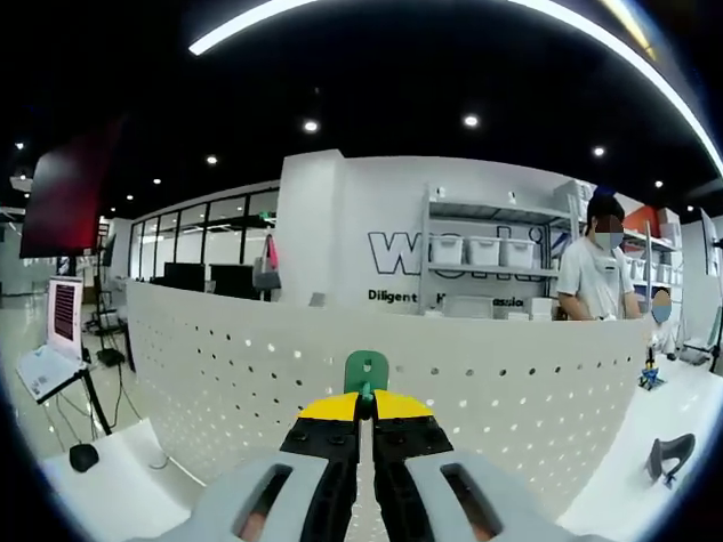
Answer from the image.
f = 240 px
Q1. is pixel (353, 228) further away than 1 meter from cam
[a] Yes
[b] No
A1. a

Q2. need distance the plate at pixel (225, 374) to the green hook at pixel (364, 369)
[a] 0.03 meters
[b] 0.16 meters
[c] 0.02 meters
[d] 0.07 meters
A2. b

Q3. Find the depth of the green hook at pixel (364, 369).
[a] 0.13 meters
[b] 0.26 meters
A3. a

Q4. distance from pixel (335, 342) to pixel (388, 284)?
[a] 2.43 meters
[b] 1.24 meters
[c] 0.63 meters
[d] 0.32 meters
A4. a

